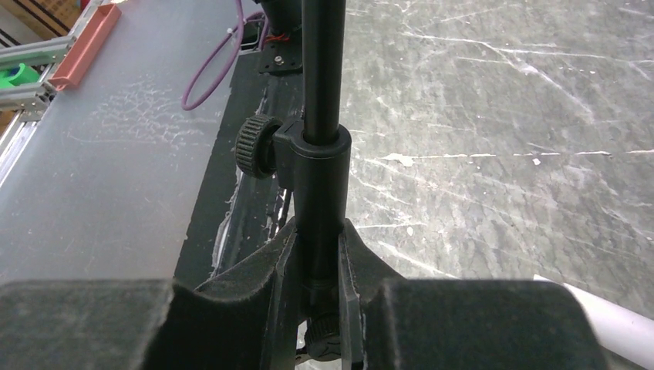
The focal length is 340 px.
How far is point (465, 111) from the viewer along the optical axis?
0.375 metres

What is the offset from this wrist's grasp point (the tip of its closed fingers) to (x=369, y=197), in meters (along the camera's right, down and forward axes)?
(0.044, -0.004, 0.208)

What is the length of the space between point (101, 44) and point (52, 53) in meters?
0.101

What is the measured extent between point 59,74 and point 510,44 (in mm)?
731

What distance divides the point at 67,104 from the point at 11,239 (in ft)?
0.812

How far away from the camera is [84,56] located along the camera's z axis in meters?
0.613

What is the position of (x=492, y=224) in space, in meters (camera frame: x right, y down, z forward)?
(0.149, 0.039, 0.312)

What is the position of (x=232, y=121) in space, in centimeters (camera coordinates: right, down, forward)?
(-13.7, -8.5, 45.5)

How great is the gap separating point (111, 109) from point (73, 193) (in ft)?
0.491

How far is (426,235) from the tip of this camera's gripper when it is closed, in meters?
0.201

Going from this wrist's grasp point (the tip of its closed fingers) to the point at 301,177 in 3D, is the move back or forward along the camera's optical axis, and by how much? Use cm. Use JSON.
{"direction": "back", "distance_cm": 4.7}

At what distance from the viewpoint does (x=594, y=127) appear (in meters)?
0.329

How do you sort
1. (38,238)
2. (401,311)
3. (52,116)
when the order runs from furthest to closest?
(52,116) → (38,238) → (401,311)

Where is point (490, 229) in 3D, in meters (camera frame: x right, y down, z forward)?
(0.146, 0.043, 0.311)

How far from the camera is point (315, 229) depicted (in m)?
0.114

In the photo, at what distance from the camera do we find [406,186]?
352 mm

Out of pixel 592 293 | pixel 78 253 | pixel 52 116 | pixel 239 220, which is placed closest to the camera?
pixel 592 293

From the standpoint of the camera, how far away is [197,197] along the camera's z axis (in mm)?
414

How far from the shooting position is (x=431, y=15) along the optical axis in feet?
1.497

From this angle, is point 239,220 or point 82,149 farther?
point 82,149

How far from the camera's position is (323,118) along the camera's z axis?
9.4 centimetres

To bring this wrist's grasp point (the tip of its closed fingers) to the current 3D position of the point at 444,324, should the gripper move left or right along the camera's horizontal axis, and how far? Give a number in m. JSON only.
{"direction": "right", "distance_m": 0.016}

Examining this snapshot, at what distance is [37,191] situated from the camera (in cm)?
50.3

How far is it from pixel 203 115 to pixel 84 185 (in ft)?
0.659

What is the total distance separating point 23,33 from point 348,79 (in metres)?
2.438

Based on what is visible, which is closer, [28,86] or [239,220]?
[239,220]

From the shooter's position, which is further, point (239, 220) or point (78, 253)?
point (78, 253)
